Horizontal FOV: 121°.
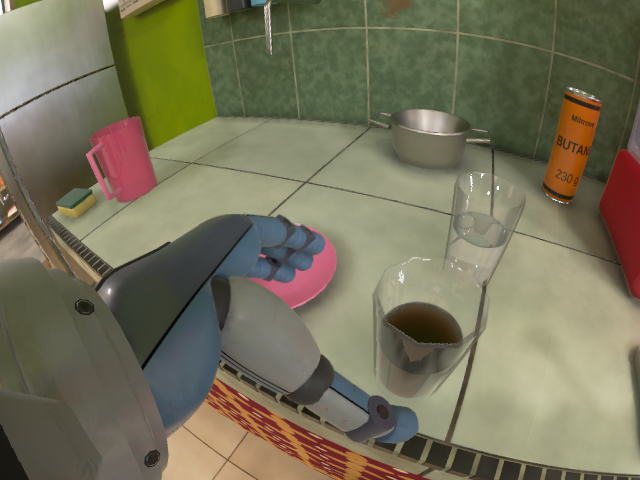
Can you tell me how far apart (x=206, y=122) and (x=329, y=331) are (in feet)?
2.791

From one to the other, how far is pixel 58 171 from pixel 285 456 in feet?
4.263

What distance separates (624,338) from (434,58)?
1.952ft

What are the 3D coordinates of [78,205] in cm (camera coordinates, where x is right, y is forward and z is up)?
(-49.1, 47.9, 7.0)

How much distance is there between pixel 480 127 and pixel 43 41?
140.8 cm

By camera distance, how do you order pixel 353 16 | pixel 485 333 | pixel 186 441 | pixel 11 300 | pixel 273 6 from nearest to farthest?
pixel 11 300 < pixel 485 333 < pixel 353 16 < pixel 273 6 < pixel 186 441

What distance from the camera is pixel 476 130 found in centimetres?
49.3

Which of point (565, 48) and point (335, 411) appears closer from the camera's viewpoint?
point (335, 411)

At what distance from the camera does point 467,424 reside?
18.5 cm

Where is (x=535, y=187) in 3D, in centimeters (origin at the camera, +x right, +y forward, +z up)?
(38.8, 44.6, 9.5)

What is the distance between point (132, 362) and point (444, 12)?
69.0cm

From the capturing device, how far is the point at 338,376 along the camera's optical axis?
0.304 feet

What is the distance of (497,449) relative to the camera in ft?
0.536

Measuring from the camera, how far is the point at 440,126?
56.1 cm

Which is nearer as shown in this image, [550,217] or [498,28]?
[550,217]

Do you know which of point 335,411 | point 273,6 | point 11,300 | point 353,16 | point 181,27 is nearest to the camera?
point 11,300

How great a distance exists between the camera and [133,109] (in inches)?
44.71

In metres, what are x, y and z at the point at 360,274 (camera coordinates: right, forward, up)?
(0.043, 0.323, -0.037)

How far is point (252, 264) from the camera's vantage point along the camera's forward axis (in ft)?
0.341

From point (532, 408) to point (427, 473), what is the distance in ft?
0.339

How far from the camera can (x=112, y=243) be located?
1.325 ft

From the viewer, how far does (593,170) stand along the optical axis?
0.465 m

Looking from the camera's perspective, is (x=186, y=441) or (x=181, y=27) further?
(x=186, y=441)
